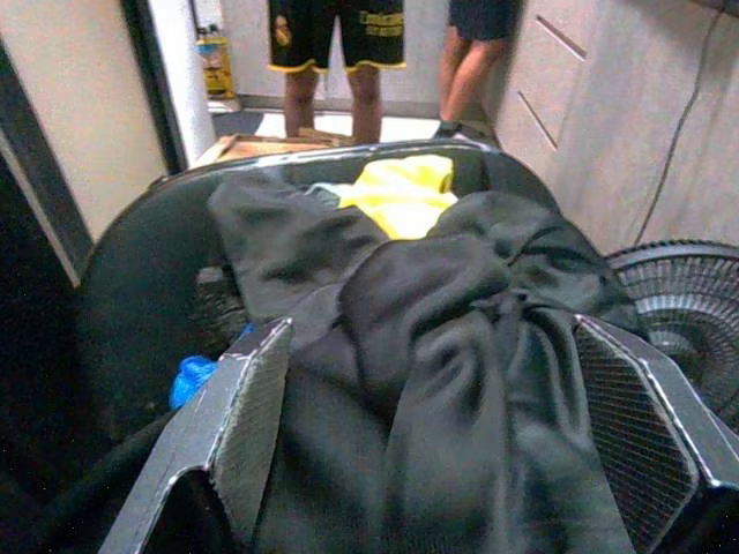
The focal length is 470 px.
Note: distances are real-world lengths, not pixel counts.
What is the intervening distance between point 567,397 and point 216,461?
136 mm

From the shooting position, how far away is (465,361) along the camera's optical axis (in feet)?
0.497

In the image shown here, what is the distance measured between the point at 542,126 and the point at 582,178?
29.8 cm

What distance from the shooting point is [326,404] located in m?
0.133

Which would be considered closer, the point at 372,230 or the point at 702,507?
the point at 702,507

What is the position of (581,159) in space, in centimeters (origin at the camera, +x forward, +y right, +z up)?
(107.7, 47.4, 26.6)

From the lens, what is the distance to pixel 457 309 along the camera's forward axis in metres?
0.168

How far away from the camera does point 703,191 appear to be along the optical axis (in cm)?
71.2

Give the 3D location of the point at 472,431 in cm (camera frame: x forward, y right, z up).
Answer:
(13.7, 2.9, -4.5)

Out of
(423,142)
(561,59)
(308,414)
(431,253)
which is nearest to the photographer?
(308,414)

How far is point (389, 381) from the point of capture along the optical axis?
5.57 inches

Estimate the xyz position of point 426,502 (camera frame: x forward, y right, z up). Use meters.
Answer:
(0.110, 0.012, -0.053)

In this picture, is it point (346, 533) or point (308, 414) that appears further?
point (308, 414)

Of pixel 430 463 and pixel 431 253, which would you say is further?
pixel 431 253

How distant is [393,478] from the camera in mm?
114

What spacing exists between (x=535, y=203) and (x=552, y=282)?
47 millimetres

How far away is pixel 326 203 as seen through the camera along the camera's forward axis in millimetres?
266

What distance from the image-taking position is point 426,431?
0.128m

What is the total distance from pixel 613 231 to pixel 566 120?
1.186 ft

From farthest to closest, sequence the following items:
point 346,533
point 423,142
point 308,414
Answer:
point 423,142 > point 308,414 > point 346,533

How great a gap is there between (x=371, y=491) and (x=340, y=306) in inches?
3.33

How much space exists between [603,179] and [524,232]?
856 mm

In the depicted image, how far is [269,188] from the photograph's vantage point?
0.871 feet
